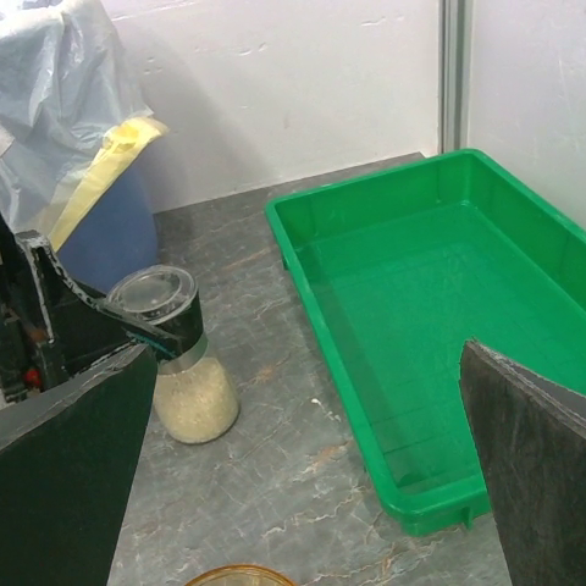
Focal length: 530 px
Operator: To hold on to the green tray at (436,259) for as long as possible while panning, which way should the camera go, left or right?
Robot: right
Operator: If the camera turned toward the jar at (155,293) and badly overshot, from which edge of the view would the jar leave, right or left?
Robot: right
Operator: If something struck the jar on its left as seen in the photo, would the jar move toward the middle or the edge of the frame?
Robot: the middle
